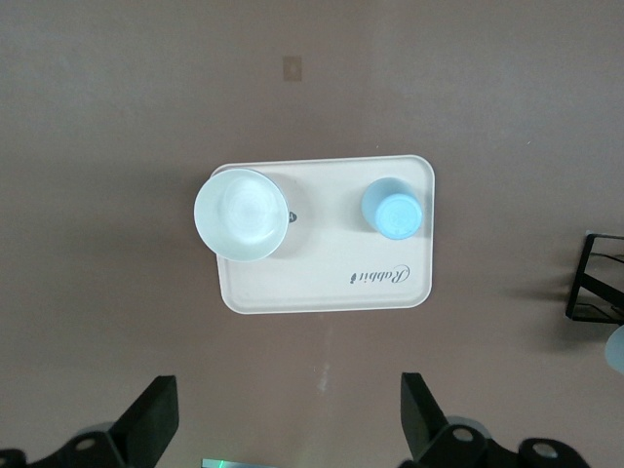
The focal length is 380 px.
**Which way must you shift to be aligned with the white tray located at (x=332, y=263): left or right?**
Right

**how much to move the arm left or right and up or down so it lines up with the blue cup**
Right by 9.5 cm, then up by 7.4 cm

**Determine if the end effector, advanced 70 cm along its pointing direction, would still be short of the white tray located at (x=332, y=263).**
No

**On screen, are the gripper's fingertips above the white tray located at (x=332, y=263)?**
No

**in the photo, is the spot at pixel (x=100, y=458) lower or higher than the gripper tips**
Lower

